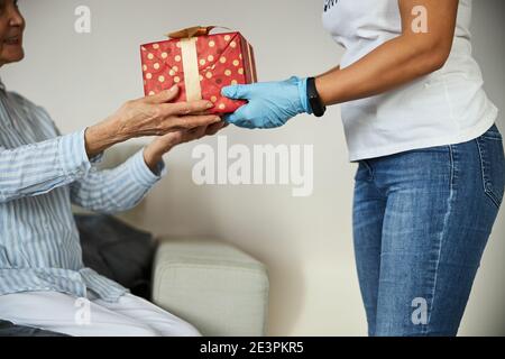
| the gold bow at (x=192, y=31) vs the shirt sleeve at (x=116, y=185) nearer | gold bow |
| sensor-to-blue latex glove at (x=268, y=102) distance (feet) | 5.8 |
